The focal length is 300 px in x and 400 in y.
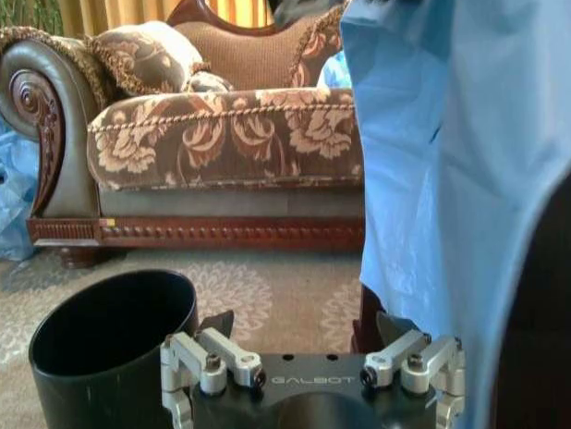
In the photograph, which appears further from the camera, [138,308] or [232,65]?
[232,65]

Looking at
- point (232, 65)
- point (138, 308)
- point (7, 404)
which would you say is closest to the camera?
point (138, 308)

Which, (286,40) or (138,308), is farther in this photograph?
(286,40)

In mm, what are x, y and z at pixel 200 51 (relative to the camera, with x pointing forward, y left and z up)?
(1686, 477, 682)

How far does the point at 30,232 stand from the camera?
3.502 ft

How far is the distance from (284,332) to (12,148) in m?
1.323

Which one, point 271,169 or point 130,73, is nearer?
point 271,169

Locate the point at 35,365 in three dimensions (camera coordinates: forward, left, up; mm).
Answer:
(365, 307, -139)

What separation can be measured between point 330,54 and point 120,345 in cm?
126.1

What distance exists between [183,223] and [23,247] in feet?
2.269

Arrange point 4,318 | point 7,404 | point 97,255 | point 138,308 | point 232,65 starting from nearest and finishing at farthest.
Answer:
point 138,308 → point 7,404 → point 4,318 → point 97,255 → point 232,65

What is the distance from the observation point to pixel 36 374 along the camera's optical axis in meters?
0.360

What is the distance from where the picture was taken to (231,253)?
3.926ft

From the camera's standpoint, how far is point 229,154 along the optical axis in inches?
36.21

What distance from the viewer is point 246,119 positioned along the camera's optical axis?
2.981 ft

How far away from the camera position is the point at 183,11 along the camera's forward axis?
1748mm

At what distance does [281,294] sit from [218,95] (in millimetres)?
514

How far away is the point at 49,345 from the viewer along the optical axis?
42.4cm

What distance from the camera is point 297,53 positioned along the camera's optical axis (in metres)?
1.473

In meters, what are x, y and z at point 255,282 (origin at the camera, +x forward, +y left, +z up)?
(1.034, 0.103, -0.176)

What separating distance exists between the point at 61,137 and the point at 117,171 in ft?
0.802

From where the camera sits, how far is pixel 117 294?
0.536 meters

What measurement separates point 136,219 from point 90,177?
18.2 centimetres
